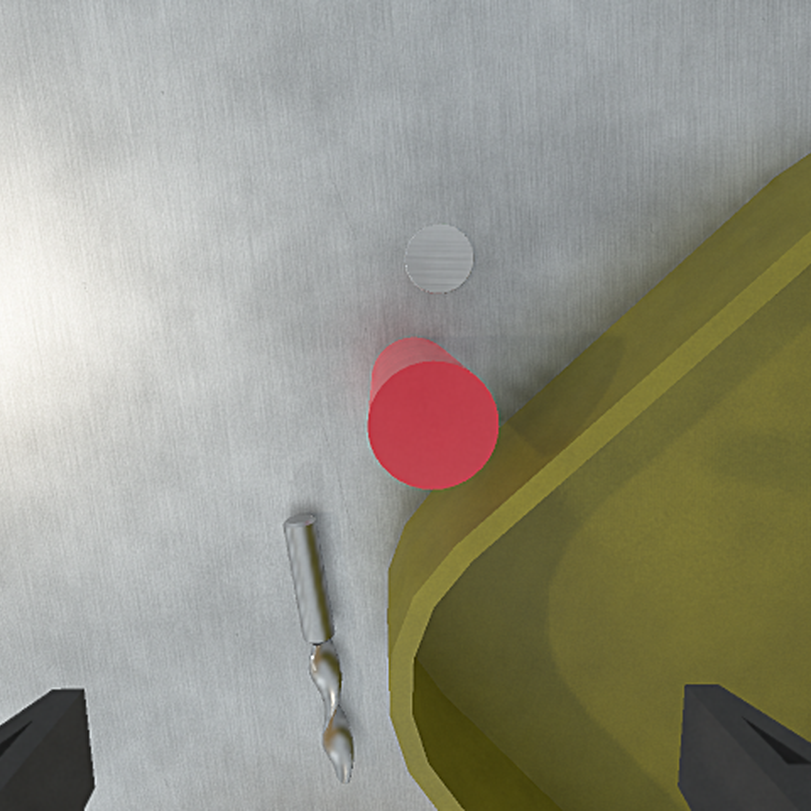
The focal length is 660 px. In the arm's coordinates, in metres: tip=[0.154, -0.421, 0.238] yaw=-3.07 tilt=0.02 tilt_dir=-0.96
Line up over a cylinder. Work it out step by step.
Cylinder: pixel (429, 416)
Going straight down, the gripper lands at: (379, 442)
Offset right in the picture ≈ 0.012 m
Offset up in the picture ≈ 0.025 m
Picture right, in the arm's axes = (cos(yaw), sin(yaw)) = (cos(-3.07), sin(-3.07)) = (-0.997, -0.072)
Picture up, in the arm's axes = (-sin(yaw), cos(yaw)) = (0.072, -0.997)
Move = offset right × picture right + offset up × picture up = 0.012 × (-0.997, -0.072) + 0.025 × (0.072, -0.997) = (-0.010, -0.026) m
New position = tip + move = (0.154, -0.421) + (-0.010, -0.026) = (0.144, -0.447) m
Length of the move = √((-0.010)² + (-0.026)²) = 0.028 m
Lined up before moving (within 0.02 m)? 0.028 ≥ 0.02, so no
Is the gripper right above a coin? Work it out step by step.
Coin: pixel (438, 259)
Going straight down, the gripper lands at: (379, 442)
Offset right in the picture ≈ 0.022 m
Offset up in the picture ≈ 0.065 m
Picture right, in the arm's axes = (cos(yaw), sin(yaw)) = (cos(-3.07), sin(-3.07)) = (-0.997, -0.072)
Picture up, in the arm's axes = (-sin(yaw), cos(yaw)) = (0.072, -0.997)
Move = offset right × picture right + offset up × picture up = 0.022 × (-0.997, -0.072) + 0.065 × (0.072, -0.997) = (-0.017, -0.066) m
New position = tip + move = (0.154, -0.421) + (-0.017, -0.066) = (0.137, -0.487) m
Length of the move = √((-0.017)² + (-0.066)²) = 0.068 m
Lined up (within 0.02 m)? 0.068 ≥ 0.02, so no
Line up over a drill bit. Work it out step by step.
Drill bit: pixel (321, 636)
Going straight down, the gripper lands at: (379, 442)
Offset right in the picture ≈ -0.023 m
Offset up in the picture ≈ -0.071 m
Picture right, in the arm's axes = (cos(yaw), sin(yaw)) = (cos(-3.07), sin(-3.07)) = (-0.997, -0.072)
Picture up, in the arm's axes = (-sin(yaw), cos(yaw)) = (0.072, -0.997)
Move = offset right × picture right + offset up × picture up = -0.023 × (-0.997, -0.072) + (-0.071) × (0.072, -0.997) = (0.018, 0.072) m
New position = tip + move = (0.154, -0.421) + (0.018, 0.072) = (0.172, -0.349) m
Length of the move = √(0.018² + 0.072²) = 0.074 m
Lined up before moving (within 0.02 m)? 0.074 ≥ 0.02, so no
